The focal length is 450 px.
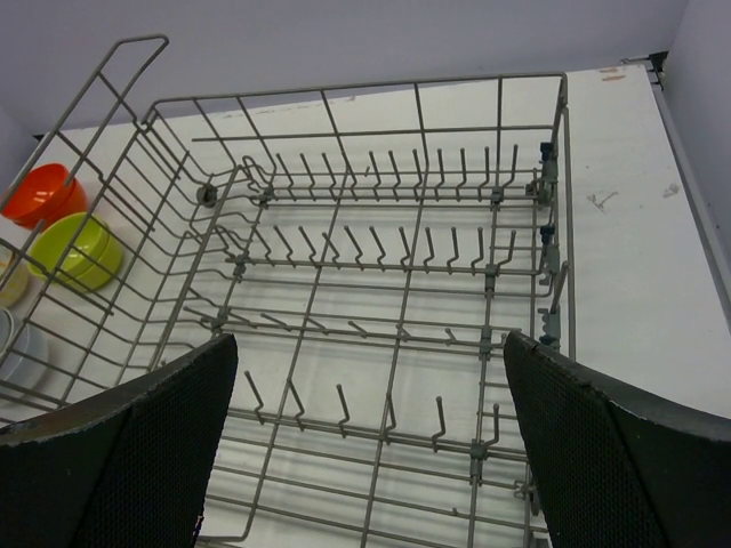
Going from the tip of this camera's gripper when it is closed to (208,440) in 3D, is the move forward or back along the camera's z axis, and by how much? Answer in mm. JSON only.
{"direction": "back", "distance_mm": 25}

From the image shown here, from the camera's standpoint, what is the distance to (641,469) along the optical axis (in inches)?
2.92

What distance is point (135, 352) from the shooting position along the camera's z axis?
56.0cm

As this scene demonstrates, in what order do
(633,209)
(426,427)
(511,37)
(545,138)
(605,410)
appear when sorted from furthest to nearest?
(511,37) → (545,138) → (633,209) → (426,427) → (605,410)

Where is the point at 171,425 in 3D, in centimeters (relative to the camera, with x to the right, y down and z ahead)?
(-4.6, 3.3, 10.2)

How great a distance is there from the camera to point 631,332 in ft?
1.450

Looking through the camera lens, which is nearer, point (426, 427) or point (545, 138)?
point (426, 427)

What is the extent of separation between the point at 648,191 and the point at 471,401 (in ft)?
1.086

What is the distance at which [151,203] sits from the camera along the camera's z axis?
27.96 inches

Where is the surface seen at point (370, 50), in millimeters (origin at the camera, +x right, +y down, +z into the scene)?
(-7, -366, 709)

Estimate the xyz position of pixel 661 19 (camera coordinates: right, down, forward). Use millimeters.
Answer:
(404, -367, 624)

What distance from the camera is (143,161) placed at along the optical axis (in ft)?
2.549

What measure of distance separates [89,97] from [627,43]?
934mm

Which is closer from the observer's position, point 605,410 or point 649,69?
point 605,410

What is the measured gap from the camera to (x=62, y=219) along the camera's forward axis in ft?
2.105

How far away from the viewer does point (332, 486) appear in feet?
1.393

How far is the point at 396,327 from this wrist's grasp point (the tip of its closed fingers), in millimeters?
341

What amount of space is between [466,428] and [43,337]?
54.1cm

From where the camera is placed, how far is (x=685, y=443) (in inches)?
2.52

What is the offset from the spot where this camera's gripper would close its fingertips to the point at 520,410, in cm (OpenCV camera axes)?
(4.6, 2.1, -1.3)

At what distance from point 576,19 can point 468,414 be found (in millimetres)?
579

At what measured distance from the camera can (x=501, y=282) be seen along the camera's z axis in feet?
1.619

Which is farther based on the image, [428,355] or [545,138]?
[545,138]

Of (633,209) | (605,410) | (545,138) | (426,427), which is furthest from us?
(545,138)

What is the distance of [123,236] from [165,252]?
12.5 centimetres

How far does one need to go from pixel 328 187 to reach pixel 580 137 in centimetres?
34.3

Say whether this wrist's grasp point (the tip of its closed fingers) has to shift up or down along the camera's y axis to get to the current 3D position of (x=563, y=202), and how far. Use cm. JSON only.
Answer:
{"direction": "up", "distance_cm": 11.0}
